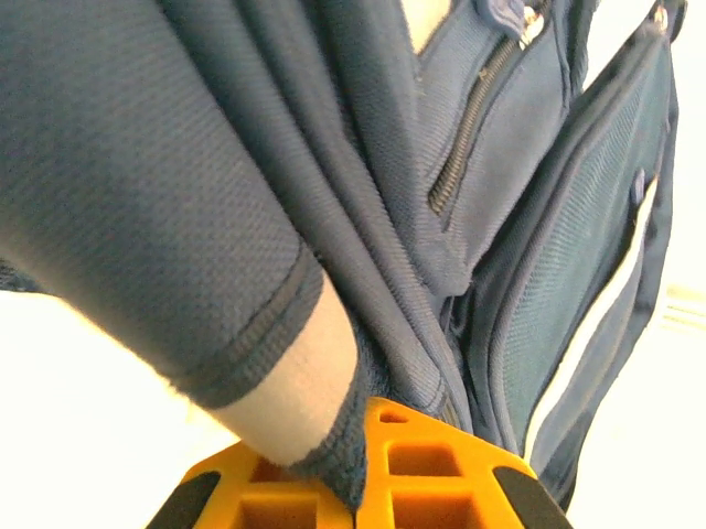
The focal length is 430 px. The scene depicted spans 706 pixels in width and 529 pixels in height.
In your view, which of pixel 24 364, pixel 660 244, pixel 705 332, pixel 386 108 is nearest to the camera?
pixel 386 108

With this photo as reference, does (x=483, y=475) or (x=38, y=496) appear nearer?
(x=483, y=475)

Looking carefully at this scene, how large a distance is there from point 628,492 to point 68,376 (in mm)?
827

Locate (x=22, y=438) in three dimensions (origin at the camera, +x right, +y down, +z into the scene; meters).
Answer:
(-0.104, 0.056, 0.135)

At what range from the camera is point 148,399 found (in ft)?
0.525

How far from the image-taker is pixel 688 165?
0.600 m

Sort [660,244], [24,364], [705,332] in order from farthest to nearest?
[705,332] → [660,244] → [24,364]

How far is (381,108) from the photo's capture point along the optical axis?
0.306ft

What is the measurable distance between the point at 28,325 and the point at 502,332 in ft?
0.523

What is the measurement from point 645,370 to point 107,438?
2.880 feet

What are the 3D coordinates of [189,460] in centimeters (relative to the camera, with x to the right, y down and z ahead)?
(-6.7, 8.3, 17.8)

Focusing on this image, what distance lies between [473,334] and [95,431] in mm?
142

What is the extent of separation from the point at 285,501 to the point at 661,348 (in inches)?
36.34

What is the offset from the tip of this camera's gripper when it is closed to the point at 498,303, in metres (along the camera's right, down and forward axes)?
(0.056, -0.018, 0.070)

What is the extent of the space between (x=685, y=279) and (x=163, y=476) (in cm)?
93.0

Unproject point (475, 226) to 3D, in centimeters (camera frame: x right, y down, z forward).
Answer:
(4.4, -1.2, 14.8)

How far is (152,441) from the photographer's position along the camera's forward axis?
0.542 ft

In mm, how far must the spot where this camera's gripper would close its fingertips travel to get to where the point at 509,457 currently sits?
38

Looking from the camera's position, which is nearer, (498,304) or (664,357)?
(498,304)

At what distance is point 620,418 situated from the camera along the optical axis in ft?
2.422

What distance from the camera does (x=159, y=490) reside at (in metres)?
0.172

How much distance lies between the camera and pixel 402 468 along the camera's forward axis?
0.072 m

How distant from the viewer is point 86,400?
145mm

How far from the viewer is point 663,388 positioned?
2.405 ft

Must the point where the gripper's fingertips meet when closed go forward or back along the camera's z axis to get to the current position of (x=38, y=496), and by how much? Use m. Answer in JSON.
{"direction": "forward", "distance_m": 0.049}

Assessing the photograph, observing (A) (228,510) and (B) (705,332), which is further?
(B) (705,332)

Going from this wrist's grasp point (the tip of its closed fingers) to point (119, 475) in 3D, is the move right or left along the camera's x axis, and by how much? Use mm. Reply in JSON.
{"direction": "left", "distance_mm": 87}
